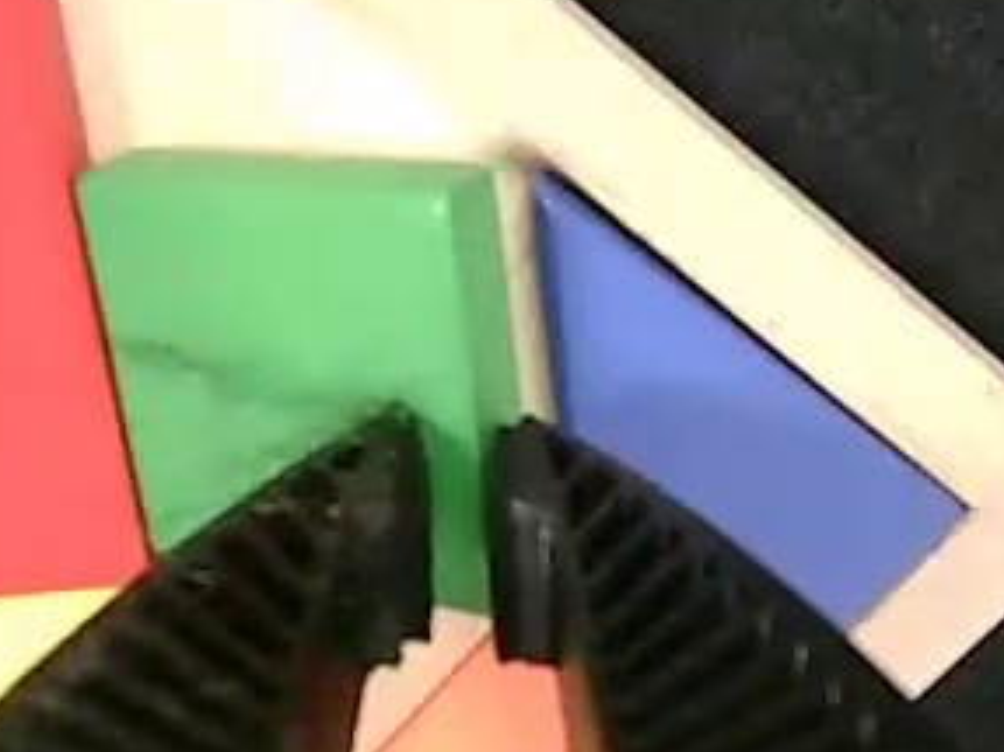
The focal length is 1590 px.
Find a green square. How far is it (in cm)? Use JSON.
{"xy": [278, 292], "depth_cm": 12.7}
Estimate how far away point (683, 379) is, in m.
0.140
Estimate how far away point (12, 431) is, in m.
0.138
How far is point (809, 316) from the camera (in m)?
0.137
